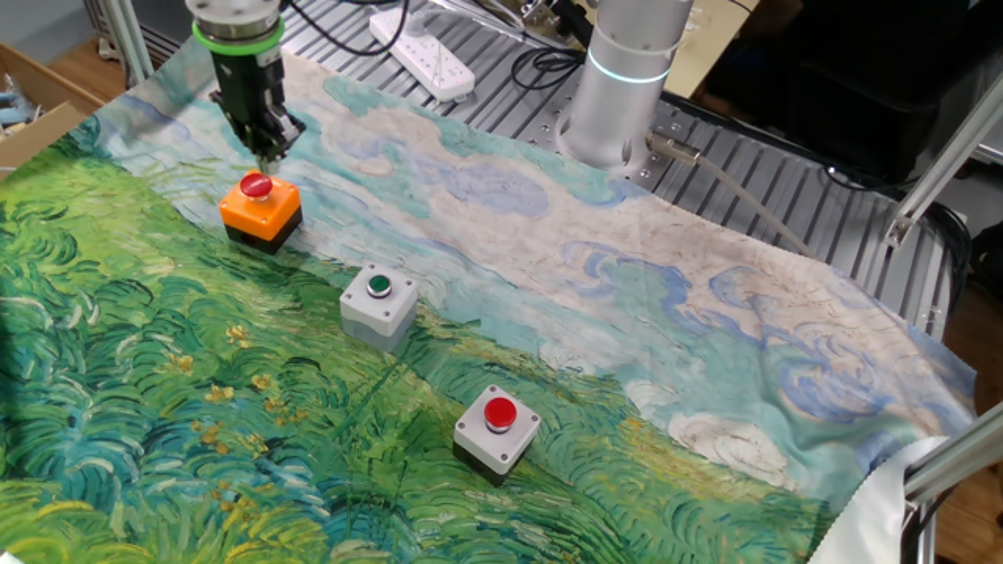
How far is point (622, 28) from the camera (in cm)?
96.6
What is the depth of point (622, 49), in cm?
98.6
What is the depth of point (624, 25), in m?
0.961
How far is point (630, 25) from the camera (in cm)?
95.7
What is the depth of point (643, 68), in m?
1.003
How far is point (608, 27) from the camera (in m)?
0.982
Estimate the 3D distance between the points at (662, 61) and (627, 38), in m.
0.068
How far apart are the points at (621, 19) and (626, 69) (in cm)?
7.4
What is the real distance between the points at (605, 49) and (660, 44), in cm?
7.7
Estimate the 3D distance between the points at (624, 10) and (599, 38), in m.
0.069
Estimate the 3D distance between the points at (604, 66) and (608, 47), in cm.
3.1
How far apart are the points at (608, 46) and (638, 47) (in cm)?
4.4
